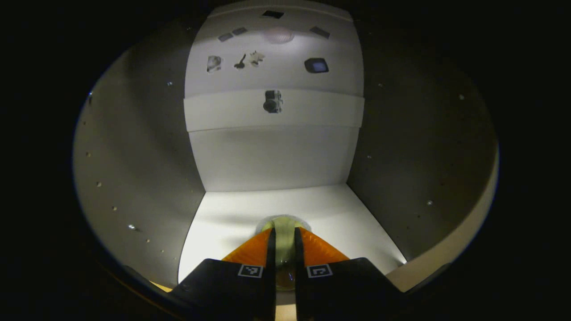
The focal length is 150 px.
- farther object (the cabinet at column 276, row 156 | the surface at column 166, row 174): cabinet at column 276, row 156
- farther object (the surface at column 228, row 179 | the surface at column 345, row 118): surface at column 228, row 179
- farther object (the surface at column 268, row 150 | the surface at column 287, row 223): surface at column 268, row 150
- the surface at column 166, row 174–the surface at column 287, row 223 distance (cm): 19.3
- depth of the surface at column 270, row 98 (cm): 22.6
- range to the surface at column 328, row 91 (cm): 22.9
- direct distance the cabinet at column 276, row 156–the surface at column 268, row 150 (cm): 2.1
